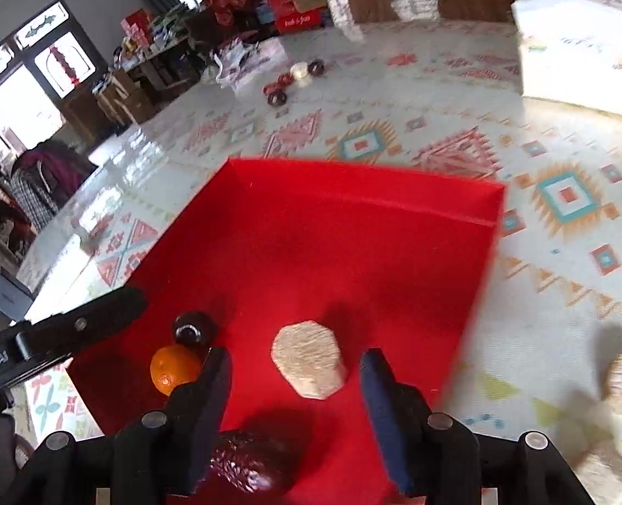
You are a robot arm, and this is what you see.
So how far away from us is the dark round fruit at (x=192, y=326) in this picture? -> About 20cm.
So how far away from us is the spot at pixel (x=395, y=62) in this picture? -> About 40cm.
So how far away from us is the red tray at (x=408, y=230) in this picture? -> About 21cm.
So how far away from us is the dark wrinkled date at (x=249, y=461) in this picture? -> About 13cm.
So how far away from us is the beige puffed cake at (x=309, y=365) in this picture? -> About 15cm.
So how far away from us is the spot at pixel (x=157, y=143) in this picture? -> About 54cm.
